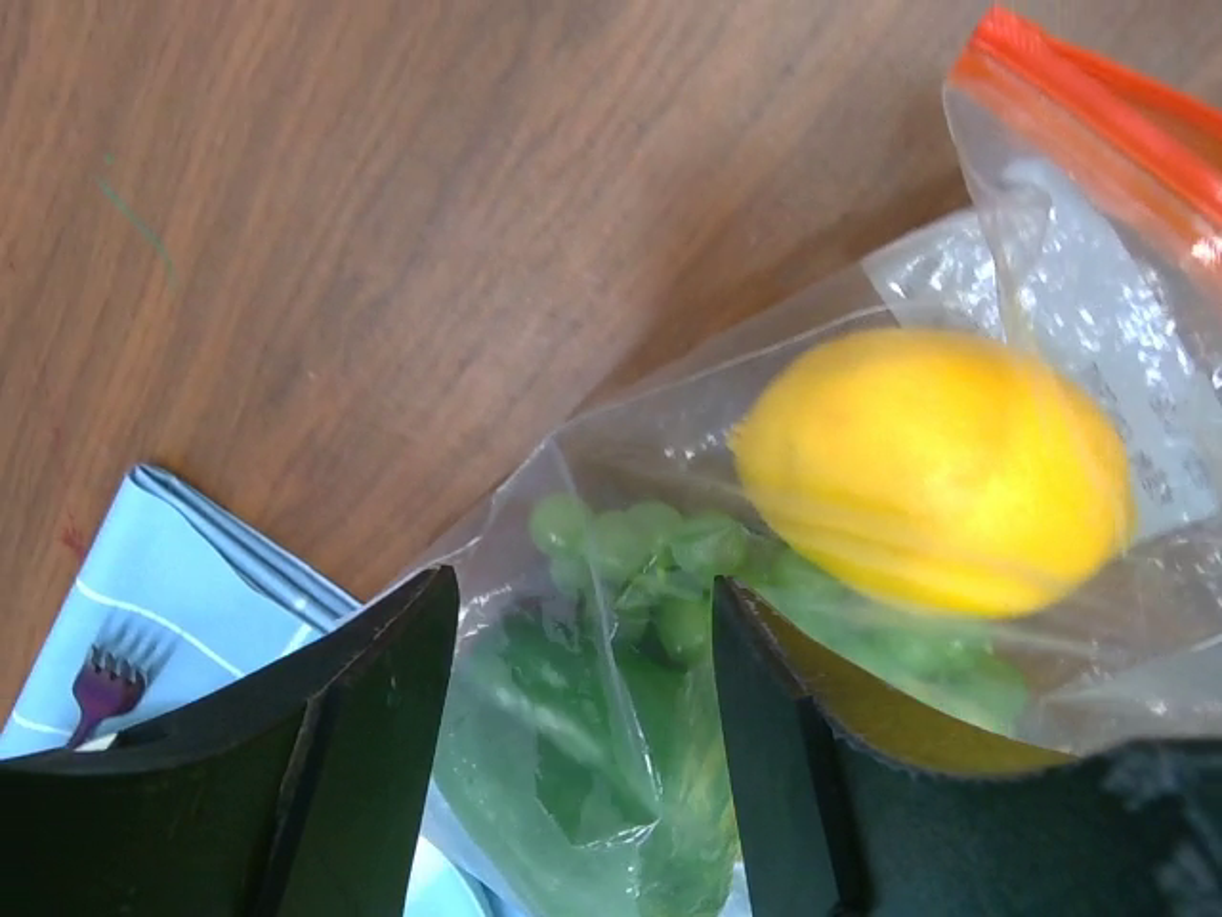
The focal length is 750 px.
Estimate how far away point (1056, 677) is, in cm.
22.1
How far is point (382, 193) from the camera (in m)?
0.202
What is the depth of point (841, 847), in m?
0.066
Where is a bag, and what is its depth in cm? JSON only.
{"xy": [579, 797], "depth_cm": 19.5}
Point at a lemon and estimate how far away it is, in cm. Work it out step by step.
Pixel: (944, 472)
Opposite edges: (791, 364), (1087, 576)
Size in the image = sqrt((1087 - 791)^2 + (576 - 364)^2) = 364 px
True size: about 7.9 cm
Distance from the camera = focal length * true size / size in the image = 750 * 7.9 / 364 = 16.3 cm
